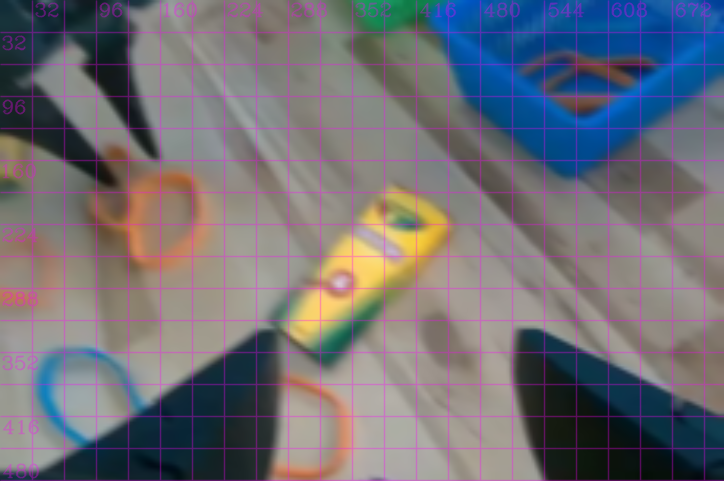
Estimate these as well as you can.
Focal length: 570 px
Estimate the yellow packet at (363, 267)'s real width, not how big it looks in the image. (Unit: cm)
3.9 centimeters.
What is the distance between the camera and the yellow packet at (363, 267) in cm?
27.9 centimeters.
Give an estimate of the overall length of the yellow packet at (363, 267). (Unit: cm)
9.7 centimeters.
